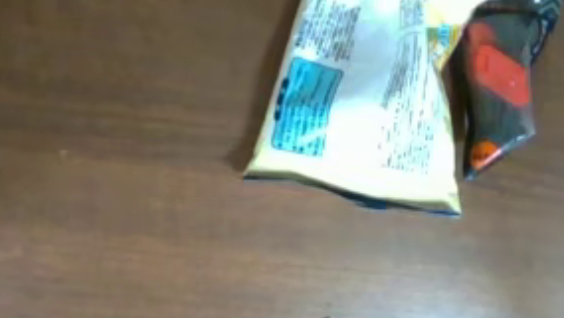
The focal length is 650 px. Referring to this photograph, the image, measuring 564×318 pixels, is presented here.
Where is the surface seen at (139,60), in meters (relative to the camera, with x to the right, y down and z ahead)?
(-0.087, -0.061, 0.398)

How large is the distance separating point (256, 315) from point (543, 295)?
221 mm

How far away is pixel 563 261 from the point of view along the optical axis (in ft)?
1.590

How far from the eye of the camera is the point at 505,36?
424 mm

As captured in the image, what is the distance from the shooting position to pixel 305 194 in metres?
0.434

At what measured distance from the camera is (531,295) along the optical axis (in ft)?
1.584

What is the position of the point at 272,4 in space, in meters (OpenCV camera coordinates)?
(-0.006, -0.100, 0.410)

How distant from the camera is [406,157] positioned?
0.400 meters

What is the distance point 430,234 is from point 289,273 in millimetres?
104

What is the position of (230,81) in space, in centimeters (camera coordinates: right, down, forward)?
(-3.2, -5.0, 41.2)

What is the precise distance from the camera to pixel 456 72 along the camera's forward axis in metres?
0.438

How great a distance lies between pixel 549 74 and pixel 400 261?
0.176m

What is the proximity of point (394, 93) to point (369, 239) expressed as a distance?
111mm

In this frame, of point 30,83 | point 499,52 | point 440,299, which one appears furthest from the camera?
point 440,299

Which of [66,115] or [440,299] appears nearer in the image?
[66,115]

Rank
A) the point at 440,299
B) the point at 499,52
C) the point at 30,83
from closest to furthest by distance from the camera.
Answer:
1. the point at 30,83
2. the point at 499,52
3. the point at 440,299

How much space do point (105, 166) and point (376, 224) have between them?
18.4 centimetres

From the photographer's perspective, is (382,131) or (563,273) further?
(563,273)

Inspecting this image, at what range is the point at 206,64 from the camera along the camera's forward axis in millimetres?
407

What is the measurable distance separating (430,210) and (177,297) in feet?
0.588

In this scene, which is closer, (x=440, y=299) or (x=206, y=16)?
(x=206, y=16)

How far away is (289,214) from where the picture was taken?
433 millimetres

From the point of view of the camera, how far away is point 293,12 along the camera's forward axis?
16.29 inches
